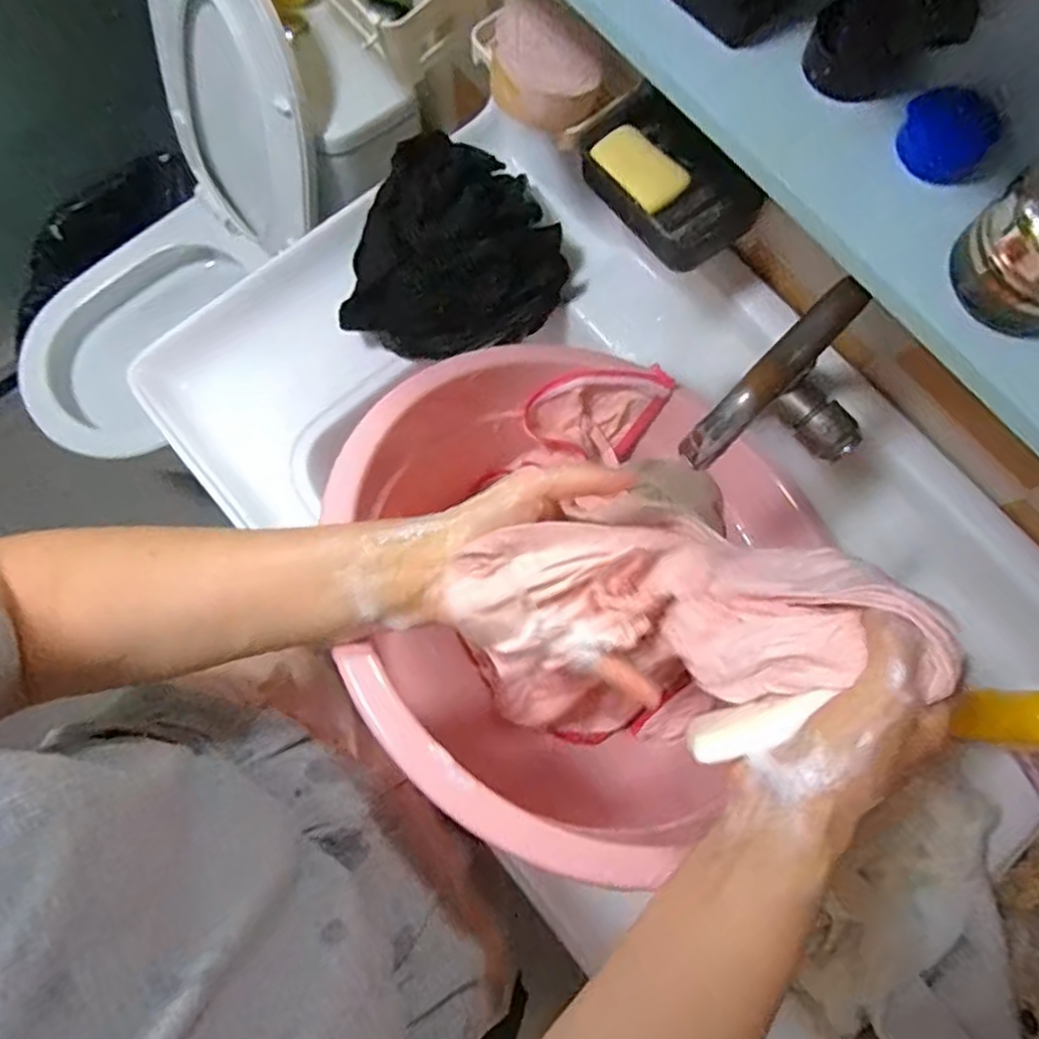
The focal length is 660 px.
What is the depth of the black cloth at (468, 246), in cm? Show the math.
Opposite edges: (352, 268), (571, 268)
True size ≈ 20.3 cm
Apparent size = 571 − 352 = 219 px
Depth = focal length × true size / apparent size = 660 × 20.3 / 219 = 61.2 cm
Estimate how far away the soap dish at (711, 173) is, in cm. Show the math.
Opposite edges: (603, 115), (733, 245)
True size ≈ 14.7 cm
Apparent size = √((733 − 603)² + (245 − 115)²) = 184 px
Depth = focal length × true size / apparent size = 660 × 14.7 / 184 = 52.7 cm
